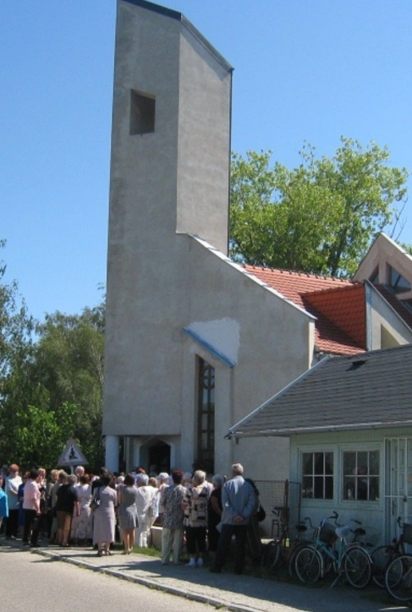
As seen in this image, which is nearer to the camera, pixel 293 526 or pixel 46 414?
pixel 293 526

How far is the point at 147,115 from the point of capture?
32.5 m

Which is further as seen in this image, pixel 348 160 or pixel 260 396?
pixel 348 160

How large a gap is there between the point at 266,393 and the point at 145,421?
202 inches

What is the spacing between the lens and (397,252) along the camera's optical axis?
113 ft

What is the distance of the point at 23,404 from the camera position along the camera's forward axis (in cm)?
4456

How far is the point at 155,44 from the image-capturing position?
3142 cm

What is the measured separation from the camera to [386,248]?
3494 cm

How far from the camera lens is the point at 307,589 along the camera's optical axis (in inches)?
582

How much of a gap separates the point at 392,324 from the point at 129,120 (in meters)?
10.6

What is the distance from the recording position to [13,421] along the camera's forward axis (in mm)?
44069

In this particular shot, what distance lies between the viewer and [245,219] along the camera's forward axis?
182ft

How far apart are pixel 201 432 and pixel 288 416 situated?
37.0ft

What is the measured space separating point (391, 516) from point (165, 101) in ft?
60.6

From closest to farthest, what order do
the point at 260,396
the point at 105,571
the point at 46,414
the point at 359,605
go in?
the point at 359,605
the point at 105,571
the point at 260,396
the point at 46,414

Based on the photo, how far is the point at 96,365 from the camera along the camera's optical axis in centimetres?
5421

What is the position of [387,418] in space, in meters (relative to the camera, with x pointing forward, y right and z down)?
(14.83, 2.73, 1.69)

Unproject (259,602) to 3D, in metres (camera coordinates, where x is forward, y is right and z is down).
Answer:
(13.27, 0.72, 4.00)

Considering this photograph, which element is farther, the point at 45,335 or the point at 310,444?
the point at 45,335

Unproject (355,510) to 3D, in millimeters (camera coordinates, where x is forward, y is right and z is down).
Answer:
(16572, 2523, 3441)

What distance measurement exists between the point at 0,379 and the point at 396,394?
104ft

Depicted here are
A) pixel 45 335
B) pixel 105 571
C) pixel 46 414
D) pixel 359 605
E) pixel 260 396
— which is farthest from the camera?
pixel 45 335

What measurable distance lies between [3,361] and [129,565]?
93.5 feet
